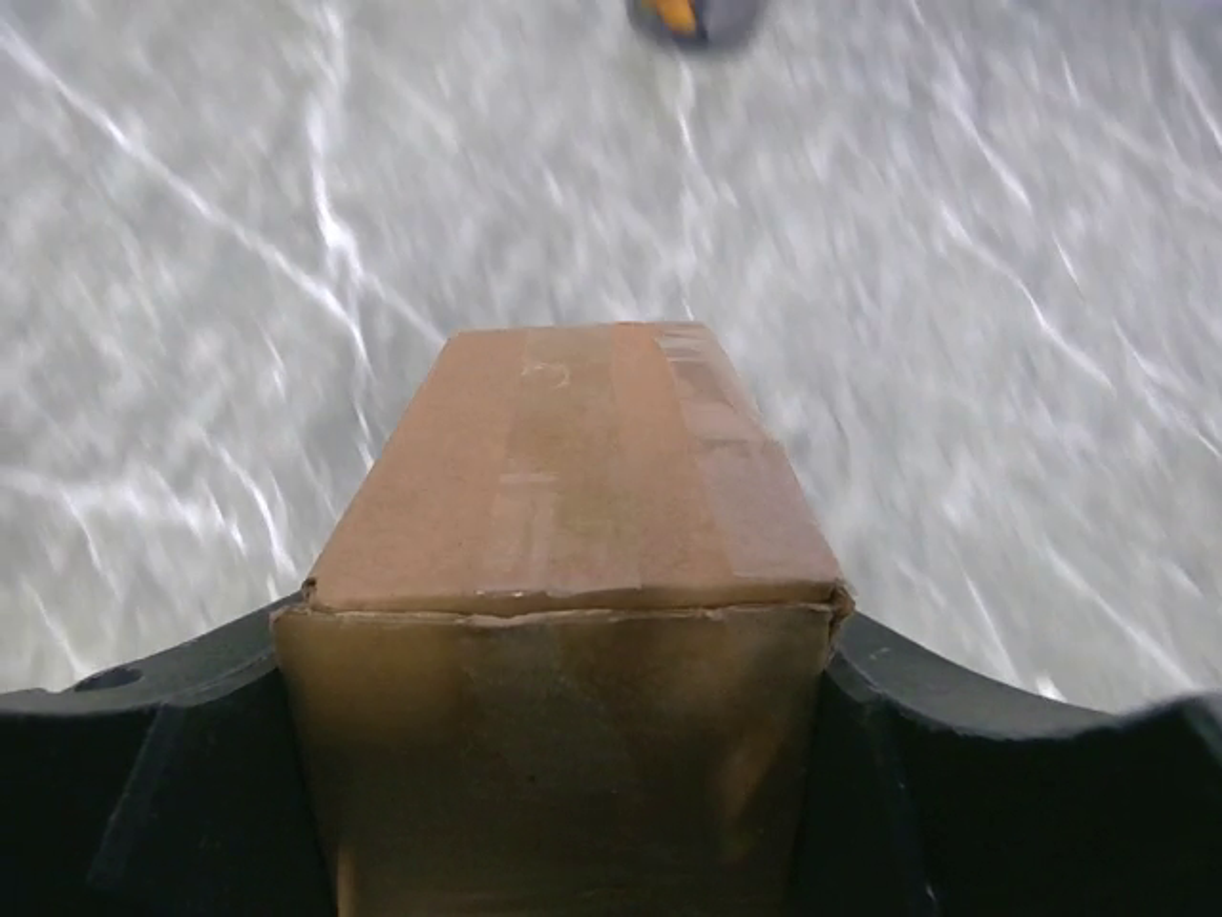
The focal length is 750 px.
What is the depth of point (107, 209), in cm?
34.1
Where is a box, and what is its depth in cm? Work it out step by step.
Position in the image: (554, 644)
Edges: (275, 620), (841, 620)
Size in the image = 841 − 275 = 566 px
True size ≈ 6.3 cm
Depth = focal length × true size ÷ size in the image = 750 × 6.3 ÷ 566 = 8.3 cm
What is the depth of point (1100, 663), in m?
0.298
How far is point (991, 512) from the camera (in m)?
0.318
